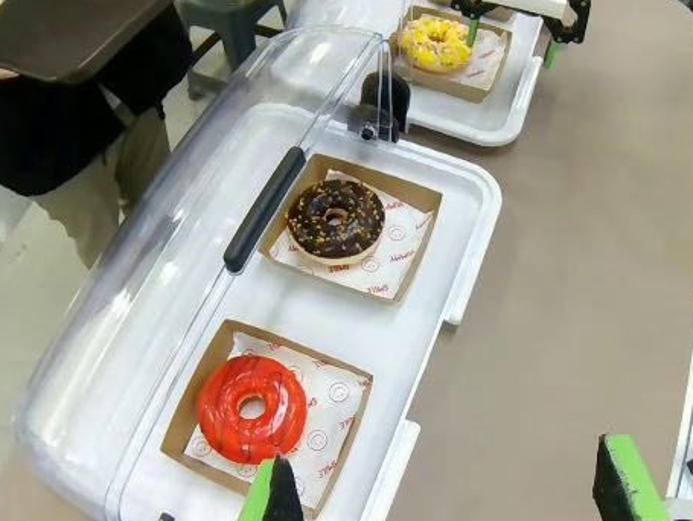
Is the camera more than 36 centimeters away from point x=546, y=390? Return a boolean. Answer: True
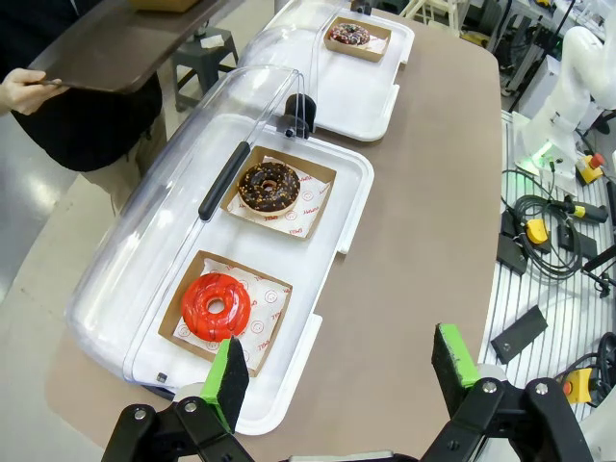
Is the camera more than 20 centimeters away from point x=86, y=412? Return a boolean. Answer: True
